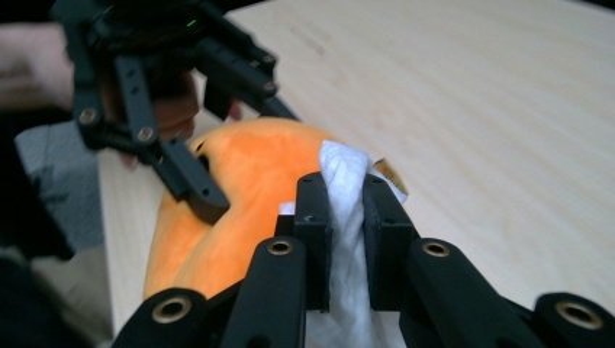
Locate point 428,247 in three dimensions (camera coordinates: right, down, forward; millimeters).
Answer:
(26, 16, 68)

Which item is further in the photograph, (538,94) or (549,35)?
(549,35)

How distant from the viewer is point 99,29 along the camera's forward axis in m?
0.147

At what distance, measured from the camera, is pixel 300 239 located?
72 mm

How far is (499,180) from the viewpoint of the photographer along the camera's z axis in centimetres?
23.1

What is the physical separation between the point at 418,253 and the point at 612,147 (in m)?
0.280

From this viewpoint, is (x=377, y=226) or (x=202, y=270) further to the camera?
(x=202, y=270)

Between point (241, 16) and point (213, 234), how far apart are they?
1.475 feet

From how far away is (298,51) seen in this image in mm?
384

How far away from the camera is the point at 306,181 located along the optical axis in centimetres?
9.7

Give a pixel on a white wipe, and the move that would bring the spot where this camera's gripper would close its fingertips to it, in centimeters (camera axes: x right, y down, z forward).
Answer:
(347,190), offset (0.3, -0.1, -1.7)

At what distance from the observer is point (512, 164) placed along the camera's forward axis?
0.788 ft

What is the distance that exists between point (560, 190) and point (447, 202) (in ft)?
0.263

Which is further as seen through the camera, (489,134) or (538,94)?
(538,94)

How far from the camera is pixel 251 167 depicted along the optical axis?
121mm

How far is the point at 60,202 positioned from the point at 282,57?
119.5cm

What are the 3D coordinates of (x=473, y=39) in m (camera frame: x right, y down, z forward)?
(0.194, -0.157, 0.366)

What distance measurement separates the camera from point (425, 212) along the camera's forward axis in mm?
219
